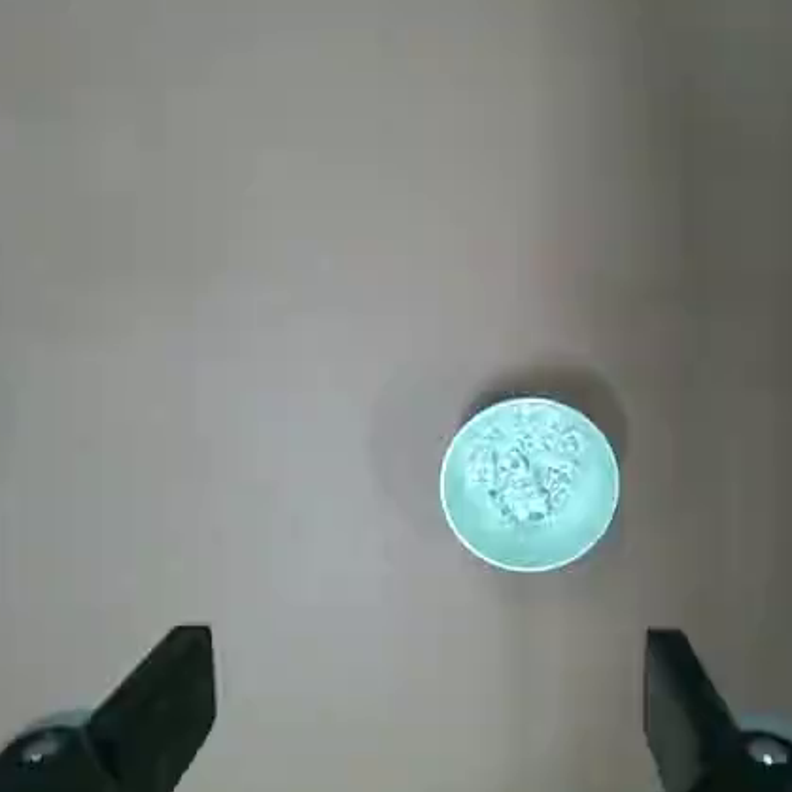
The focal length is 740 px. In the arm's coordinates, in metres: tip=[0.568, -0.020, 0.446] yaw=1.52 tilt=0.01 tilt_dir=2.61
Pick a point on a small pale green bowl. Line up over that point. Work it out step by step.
Small pale green bowl: pixel (547, 543)
Spot straight below the gripper: (469, 397)
Gap right in the image ≈ 0.062 m
Gap up in the image ≈ -0.114 m
Image right, in the arm's axes = (cos(yaw), sin(yaw)) = (cos(1.52), sin(1.52)) = (0.051, 0.999)
Image up, in the arm's axes = (-sin(yaw), cos(yaw)) = (-0.999, 0.051)
Move = gap right × image right + gap up × image up = 0.062 × (0.051, 0.999) + (-0.114) × (-0.999, 0.051) = (0.117, 0.056) m
Goal = tip + move = (0.568, -0.020) + (0.117, 0.056) = (0.685, 0.036) m
Length of the move = √(0.117² + 0.056²) = 0.130 m
Lined up to begin with (within 0.02 m)? 0.130 ≥ 0.02, so no
